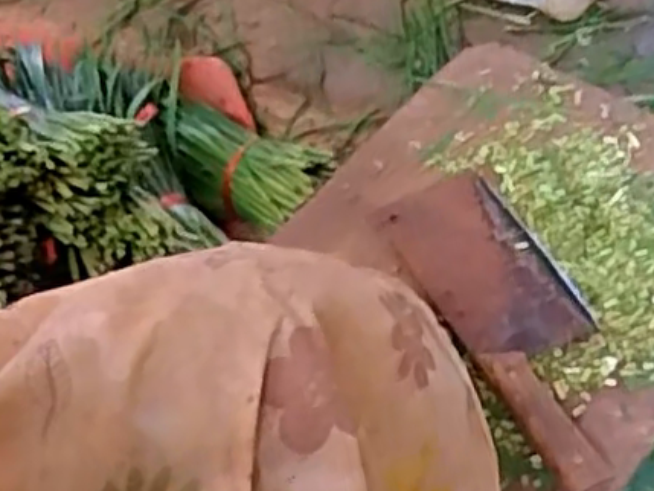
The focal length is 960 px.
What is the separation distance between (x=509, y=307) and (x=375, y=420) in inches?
9.90

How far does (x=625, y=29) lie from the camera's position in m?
1.15

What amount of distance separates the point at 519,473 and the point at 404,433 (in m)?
0.17

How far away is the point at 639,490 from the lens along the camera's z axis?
775mm

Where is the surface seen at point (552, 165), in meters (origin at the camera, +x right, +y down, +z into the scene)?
(0.189, -0.067, 0.804)

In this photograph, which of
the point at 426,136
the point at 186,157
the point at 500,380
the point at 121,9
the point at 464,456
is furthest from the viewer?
the point at 121,9

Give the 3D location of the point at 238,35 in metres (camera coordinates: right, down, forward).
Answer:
(-0.108, -0.257, 1.196)

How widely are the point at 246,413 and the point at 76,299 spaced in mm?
84

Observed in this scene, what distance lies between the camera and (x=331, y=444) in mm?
392

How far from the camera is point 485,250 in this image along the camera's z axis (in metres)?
0.74

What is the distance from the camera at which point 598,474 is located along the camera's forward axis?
0.60m

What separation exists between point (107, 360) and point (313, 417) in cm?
8.5

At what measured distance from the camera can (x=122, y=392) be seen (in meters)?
0.38

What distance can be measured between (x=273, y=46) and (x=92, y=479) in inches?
35.09

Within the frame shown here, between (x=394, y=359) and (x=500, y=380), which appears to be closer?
(x=394, y=359)

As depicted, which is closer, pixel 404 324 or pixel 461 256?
pixel 404 324

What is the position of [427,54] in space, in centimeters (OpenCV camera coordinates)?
(12.2, -23.1, 116.8)

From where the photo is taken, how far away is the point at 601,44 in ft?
3.73

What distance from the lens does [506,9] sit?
1.18 meters

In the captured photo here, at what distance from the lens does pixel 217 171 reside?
0.95 meters

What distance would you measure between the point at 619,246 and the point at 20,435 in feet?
1.65

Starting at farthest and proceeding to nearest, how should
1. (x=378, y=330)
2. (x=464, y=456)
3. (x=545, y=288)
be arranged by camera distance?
(x=545, y=288) > (x=464, y=456) > (x=378, y=330)

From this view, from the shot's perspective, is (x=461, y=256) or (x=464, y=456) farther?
(x=461, y=256)
